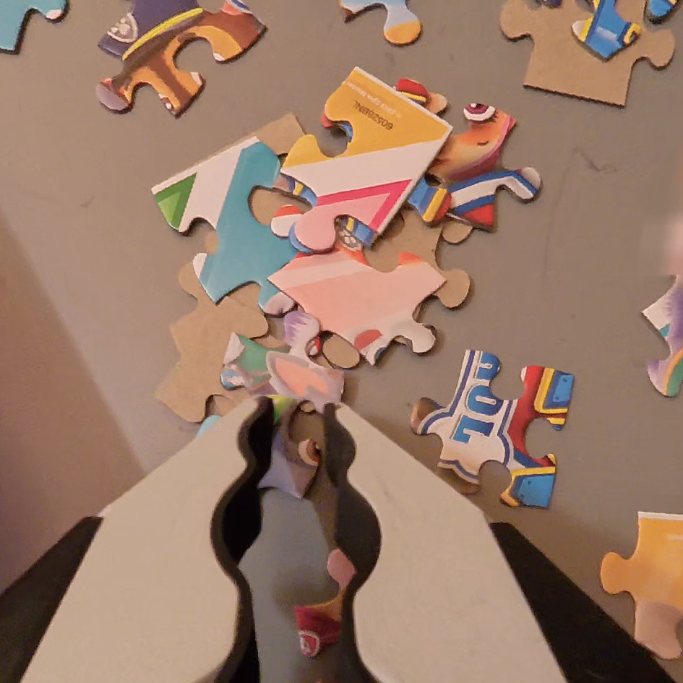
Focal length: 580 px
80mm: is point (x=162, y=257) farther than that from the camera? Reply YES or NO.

YES.

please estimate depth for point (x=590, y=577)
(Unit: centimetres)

Roughly 15.6cm.

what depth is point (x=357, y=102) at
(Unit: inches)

Roughly 7.5in.

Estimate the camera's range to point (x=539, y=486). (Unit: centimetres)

Roughly 16.3cm.

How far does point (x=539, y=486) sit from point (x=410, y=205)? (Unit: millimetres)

Roughly 89mm.

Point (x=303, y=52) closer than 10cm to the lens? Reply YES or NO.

NO.

